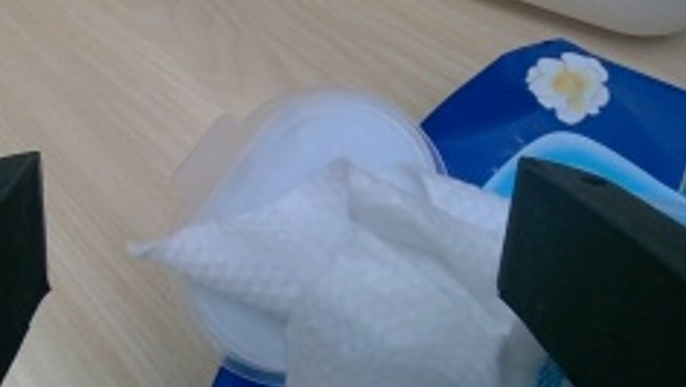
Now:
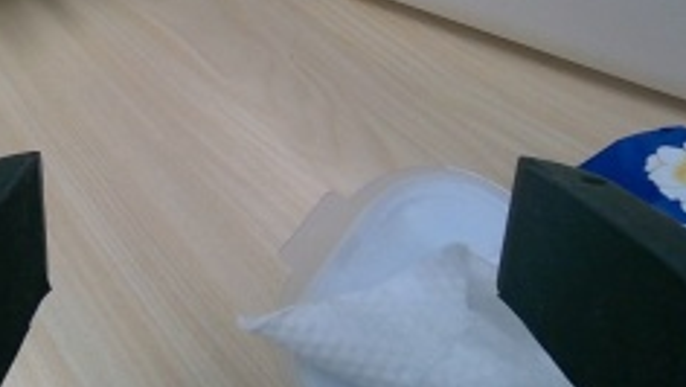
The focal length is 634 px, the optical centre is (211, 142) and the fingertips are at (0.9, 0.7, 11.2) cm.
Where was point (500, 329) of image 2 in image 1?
[381, 239]
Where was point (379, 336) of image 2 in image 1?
[266, 253]
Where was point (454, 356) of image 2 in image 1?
[338, 268]
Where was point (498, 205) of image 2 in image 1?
[390, 122]
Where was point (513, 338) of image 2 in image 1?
[391, 247]
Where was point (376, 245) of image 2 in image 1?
[269, 165]
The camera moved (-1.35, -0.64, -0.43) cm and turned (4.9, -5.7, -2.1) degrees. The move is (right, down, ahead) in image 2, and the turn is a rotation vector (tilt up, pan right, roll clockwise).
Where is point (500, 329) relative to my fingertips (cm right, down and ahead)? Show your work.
In image 1: (381, 239)
Lens distortion: small
Without the rotation = (381, 239) rotated by (-4.9, 5.7, 2.1) degrees = (450, 307)
Parallax in x = 450 - 500 = -50 px
Pixels from centre = 450 - 211 = 239 px
Depth = (focal length × move right - pixels from centre × move ahead) / parallax = (634 × (-1.35) - 239 × (-0.43)) / (-50) = (-855.9 - (-102.77)) / (-50) = -753.13 / (-50) = 15.1 cm
Right of the camera = (x - centre x) × depth / focal length = (500 - 211) × 15.1 / 634 = 6.9 cm
Down from the camera = (y - centre y) × depth / focal length = (329 - 142) × 15.1 / 634 = 4.5 cm
From the fingertips = (right, down, depth) - fingertips = (6.9, 4.5, 15.1) - (0.9, 0.7, 11.2) = (6.0, 3.8, 3.9) cm
Between the fingers? no
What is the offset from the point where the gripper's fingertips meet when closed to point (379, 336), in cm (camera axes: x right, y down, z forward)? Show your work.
In image 1: (266, 253)
Lens distortion: small
Without the rotation = (266, 253) rotated by (-4.9, 5.7, 2.1) degrees = (327, 315)
Parallax in x = 327 - 379 = -52 px
Pixels from centre = 327 - 211 = 116 px
Depth = (focal length × move right - pixels from centre × move ahead) / parallax = (634 × (-1.35) - 116 × (-0.43)) / (-52) = (-855.9 - (-49.88)) / (-52) = -806.02 / (-52) = 15.5 cm
Right of the camera = (x - centre x) × depth / focal length = (379 - 211) × 15.5 / 634 = 4.1 cm
Down from the camera = (y - centre y) × depth / focal length = (336 - 142) × 15.5 / 634 = 4.7 cm
From the fingertips = (right, down, depth) - fingertips = (4.1, 4.7, 15.5) - (0.9, 0.7, 11.2) = (3.2, 4.0, 4.3) cm
Between the fingers? no
